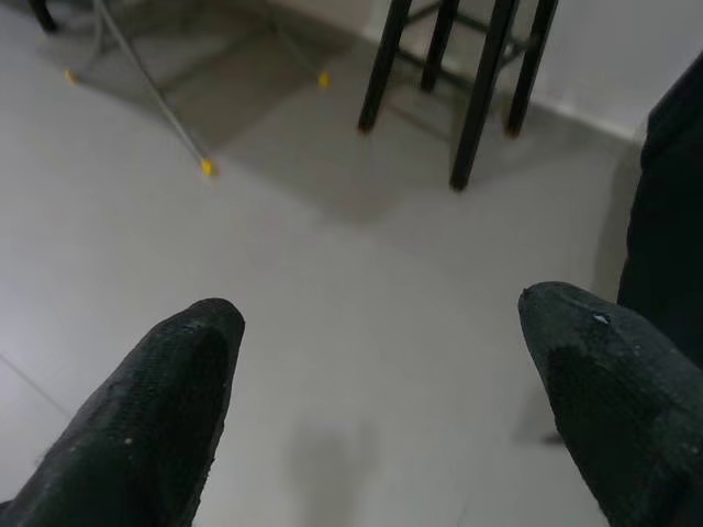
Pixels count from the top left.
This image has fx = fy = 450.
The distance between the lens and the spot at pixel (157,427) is 6cm.
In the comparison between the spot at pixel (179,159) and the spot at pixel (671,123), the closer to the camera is the spot at pixel (671,123).
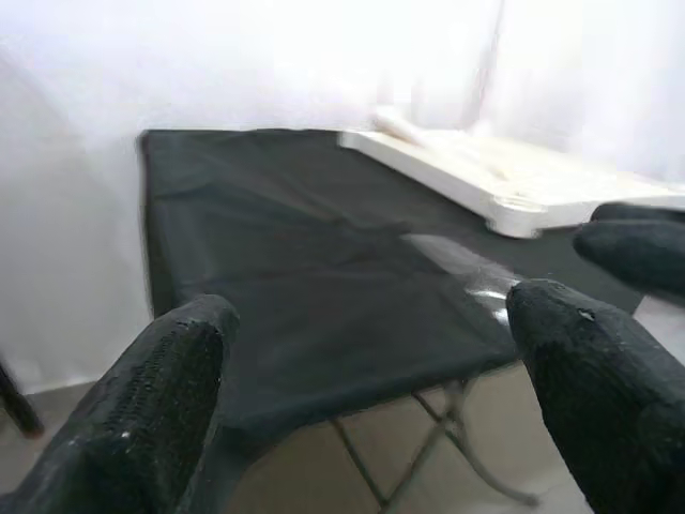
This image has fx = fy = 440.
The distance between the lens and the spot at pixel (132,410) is 6cm.
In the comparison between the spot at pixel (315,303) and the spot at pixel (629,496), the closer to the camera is the spot at pixel (629,496).
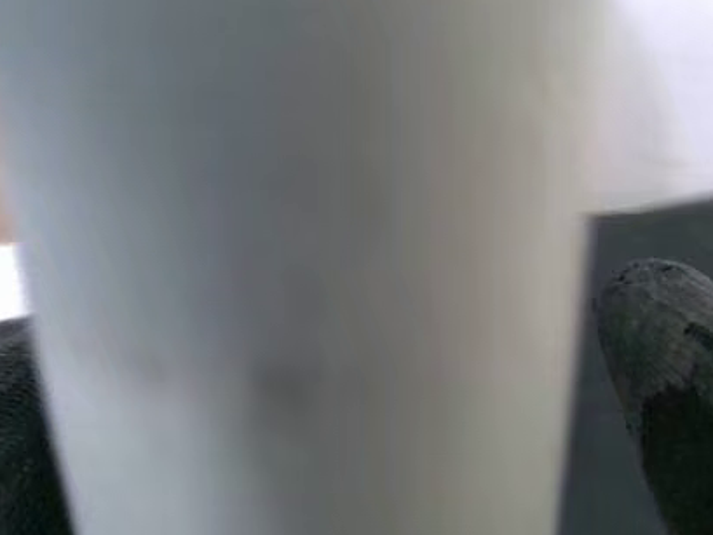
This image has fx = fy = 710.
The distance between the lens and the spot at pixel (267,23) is 4cm.
